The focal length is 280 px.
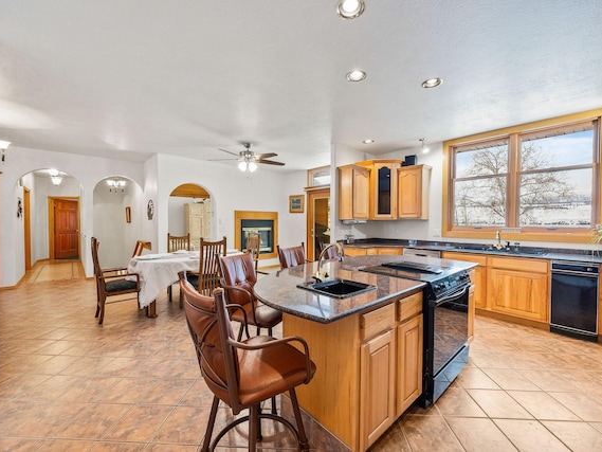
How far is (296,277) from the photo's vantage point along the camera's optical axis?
6.72ft

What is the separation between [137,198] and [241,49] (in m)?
6.63

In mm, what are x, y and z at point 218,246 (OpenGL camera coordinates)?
(-1117, -273, -3765)

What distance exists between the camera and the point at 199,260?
151 inches

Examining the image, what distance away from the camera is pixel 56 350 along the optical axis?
275 cm

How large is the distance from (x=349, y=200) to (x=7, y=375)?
431 cm

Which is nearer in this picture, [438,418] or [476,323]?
[438,418]

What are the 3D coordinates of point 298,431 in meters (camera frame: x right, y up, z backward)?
(-0.01, -1.10, -1.48)

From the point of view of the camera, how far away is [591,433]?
166cm

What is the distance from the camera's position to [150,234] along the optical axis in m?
6.06

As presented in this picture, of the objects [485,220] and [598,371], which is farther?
[485,220]

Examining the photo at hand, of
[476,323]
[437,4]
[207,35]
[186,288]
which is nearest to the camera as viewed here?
[186,288]

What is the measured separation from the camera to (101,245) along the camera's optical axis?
314 inches

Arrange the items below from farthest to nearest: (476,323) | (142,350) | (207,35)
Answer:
1. (476,323)
2. (142,350)
3. (207,35)

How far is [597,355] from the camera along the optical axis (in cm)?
261

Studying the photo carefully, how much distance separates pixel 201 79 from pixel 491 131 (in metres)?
3.97

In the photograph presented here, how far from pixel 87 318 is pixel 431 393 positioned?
4098mm

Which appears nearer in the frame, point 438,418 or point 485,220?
point 438,418

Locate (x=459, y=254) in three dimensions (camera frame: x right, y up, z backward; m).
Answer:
(2.21, -0.40, -3.80)

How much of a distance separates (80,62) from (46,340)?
2.81 metres

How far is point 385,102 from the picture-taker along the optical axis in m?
3.09

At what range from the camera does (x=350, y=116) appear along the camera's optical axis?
3.54m

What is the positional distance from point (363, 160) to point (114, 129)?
13.6 ft
